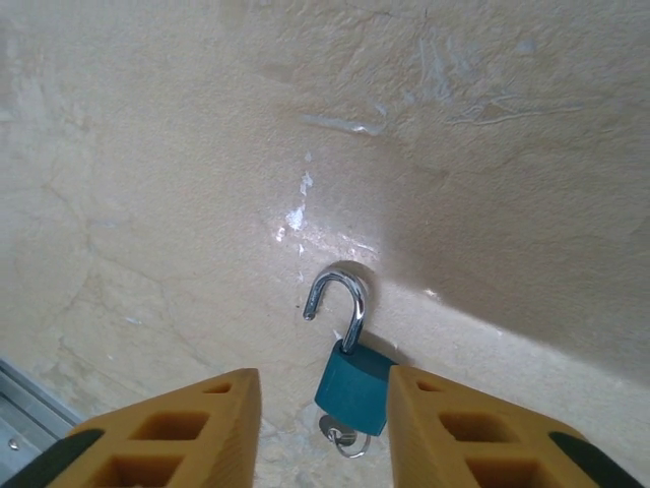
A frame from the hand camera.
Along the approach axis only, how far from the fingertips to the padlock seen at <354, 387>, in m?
approximately 0.022 m
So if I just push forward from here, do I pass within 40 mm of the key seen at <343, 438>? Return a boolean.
false
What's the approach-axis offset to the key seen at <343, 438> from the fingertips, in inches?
approximately 1.1 in
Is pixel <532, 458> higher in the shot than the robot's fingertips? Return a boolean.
false
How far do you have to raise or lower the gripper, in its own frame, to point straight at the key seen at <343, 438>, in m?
0.057 m down
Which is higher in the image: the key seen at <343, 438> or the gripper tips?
the gripper tips
